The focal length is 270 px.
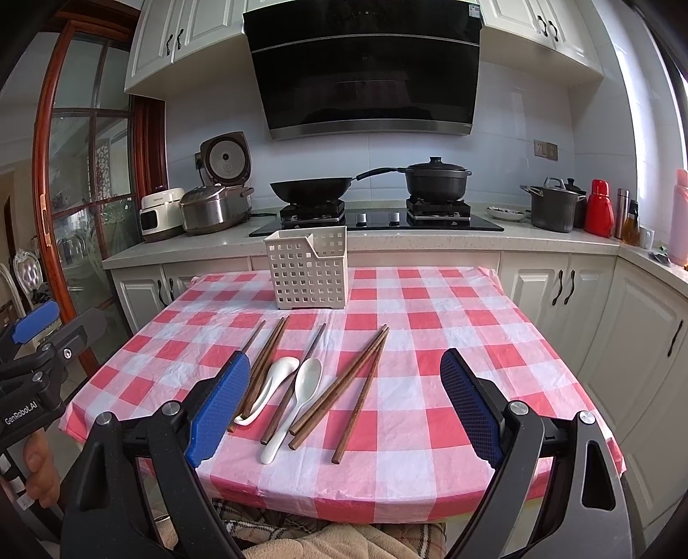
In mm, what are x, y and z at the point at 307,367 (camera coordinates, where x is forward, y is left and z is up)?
(354, 53, -115)

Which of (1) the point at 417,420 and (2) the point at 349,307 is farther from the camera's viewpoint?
(2) the point at 349,307

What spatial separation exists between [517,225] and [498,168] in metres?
0.503

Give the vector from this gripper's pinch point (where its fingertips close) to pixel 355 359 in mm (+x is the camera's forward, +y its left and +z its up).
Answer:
(244, -13, -72)

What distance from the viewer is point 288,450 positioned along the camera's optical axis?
0.240 meters

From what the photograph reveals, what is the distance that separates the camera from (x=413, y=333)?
0.434 meters

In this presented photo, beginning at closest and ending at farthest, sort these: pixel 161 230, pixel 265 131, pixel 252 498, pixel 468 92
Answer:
pixel 252 498
pixel 468 92
pixel 161 230
pixel 265 131

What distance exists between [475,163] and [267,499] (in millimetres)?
1429

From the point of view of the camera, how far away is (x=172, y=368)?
36.1cm

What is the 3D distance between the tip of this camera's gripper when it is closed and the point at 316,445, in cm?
18.4

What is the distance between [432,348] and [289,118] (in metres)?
1.088

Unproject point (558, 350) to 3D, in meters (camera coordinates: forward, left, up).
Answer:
(0.822, -0.891, -0.277)

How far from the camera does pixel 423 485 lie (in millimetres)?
192

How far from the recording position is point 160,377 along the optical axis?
1.108ft

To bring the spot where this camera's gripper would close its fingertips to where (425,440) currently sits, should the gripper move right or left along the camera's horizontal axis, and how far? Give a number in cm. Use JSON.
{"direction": "right", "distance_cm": 8.5}

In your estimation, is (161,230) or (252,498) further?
(161,230)

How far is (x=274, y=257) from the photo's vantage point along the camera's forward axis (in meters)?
0.497

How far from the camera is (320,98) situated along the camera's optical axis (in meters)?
0.913

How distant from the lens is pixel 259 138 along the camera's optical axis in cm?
114.8

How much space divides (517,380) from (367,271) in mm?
486

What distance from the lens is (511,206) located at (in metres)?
1.152

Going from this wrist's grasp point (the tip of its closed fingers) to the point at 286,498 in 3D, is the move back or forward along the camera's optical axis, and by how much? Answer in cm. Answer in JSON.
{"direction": "forward", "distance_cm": 6.3}

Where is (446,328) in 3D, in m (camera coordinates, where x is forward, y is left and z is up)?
(0.436, -0.176, -0.077)

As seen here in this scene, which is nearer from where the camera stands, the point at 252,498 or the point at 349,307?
the point at 252,498

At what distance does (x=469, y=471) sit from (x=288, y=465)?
18.5 centimetres

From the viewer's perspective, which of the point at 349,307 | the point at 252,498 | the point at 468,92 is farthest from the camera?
the point at 468,92

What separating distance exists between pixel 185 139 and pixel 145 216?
0.567 m
